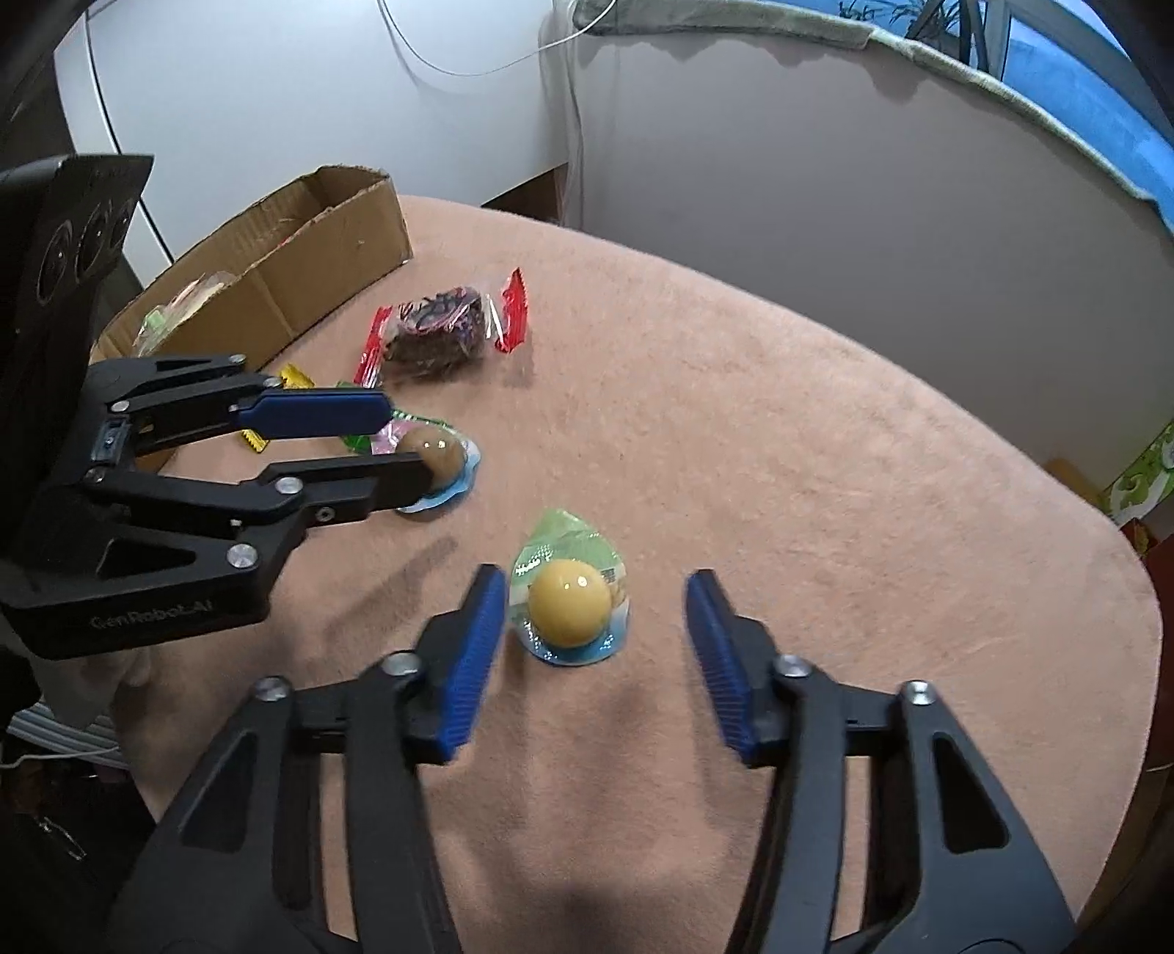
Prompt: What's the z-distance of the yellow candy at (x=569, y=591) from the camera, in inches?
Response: Approximately 5.2 in.

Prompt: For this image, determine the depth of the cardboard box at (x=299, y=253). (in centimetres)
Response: Approximately 19.9 cm.

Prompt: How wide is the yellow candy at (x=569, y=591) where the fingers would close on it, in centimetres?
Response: Approximately 2.6 cm.

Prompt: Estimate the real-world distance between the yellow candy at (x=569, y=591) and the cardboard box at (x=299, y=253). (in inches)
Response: Approximately 9.3 in.

